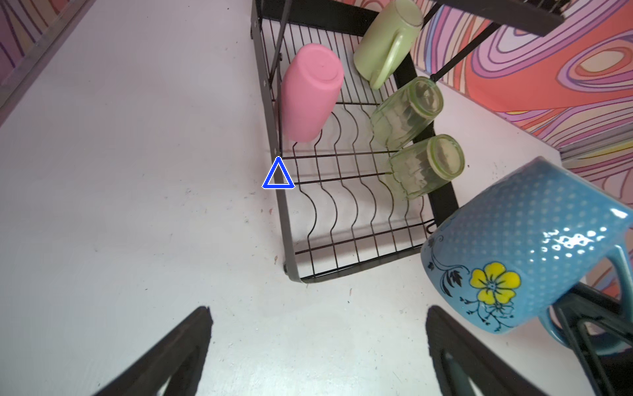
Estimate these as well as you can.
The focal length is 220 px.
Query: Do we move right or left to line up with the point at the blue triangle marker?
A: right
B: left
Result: B
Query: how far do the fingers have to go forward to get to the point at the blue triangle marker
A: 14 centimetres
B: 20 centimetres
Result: B
